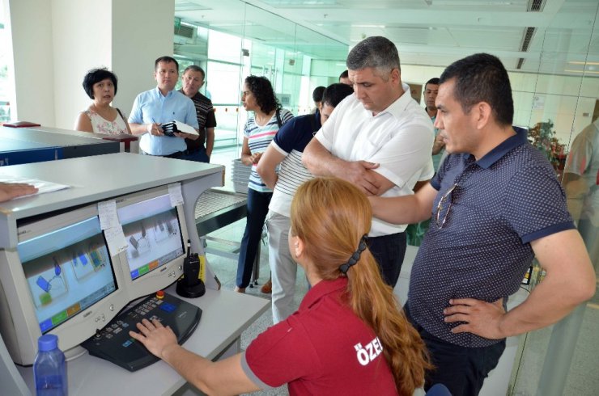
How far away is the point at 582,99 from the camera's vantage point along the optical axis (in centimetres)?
218

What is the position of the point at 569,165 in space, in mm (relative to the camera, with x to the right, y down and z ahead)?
(1297, -157, 1994)

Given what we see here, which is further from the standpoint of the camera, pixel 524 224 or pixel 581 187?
pixel 581 187

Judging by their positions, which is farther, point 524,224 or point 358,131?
point 358,131

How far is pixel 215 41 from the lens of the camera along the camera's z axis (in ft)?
18.8

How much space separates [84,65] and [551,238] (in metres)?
3.78

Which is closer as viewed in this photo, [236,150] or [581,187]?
[581,187]

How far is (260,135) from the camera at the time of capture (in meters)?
3.06

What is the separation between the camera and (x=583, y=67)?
2.28 m

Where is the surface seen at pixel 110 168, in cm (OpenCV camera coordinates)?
(-64, -10, 140)

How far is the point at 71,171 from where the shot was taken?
129 cm

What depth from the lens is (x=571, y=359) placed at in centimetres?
163

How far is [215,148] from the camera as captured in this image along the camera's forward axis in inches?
279

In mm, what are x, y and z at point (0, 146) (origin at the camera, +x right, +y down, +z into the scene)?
(-950, -163, 1318)

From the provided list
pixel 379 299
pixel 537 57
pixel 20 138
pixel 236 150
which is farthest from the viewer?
pixel 537 57

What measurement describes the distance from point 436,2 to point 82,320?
5951 mm

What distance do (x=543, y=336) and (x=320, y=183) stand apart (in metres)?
1.55

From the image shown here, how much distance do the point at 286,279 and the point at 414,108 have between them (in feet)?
3.96

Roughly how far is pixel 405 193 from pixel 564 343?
2.85 feet

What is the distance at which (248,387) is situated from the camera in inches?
37.7

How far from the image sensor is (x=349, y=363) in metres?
0.93

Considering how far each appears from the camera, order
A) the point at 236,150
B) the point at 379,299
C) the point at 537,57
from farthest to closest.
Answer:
1. the point at 537,57
2. the point at 236,150
3. the point at 379,299

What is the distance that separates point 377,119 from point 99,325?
124 centimetres
